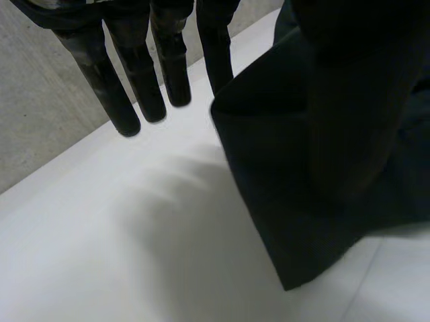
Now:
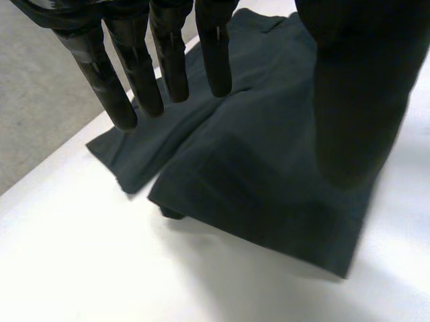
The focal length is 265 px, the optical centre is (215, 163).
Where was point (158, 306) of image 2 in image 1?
out of view
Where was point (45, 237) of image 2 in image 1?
out of view
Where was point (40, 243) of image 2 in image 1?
out of view
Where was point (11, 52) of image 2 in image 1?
out of view
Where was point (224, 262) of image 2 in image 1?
out of view
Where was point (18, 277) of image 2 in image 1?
out of view
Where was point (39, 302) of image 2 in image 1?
out of view
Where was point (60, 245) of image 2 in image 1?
out of view
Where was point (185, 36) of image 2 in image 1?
[192, 54]
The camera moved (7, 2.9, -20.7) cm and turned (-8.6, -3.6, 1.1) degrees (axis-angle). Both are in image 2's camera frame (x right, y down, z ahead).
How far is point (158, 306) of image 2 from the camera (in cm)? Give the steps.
Same point in image 1: out of view, so can't triangulate
Depth by eye ~ 32.4 cm
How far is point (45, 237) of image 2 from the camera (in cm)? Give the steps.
Same point in image 1: out of view, so can't triangulate
Depth by eye ~ 46.3 cm
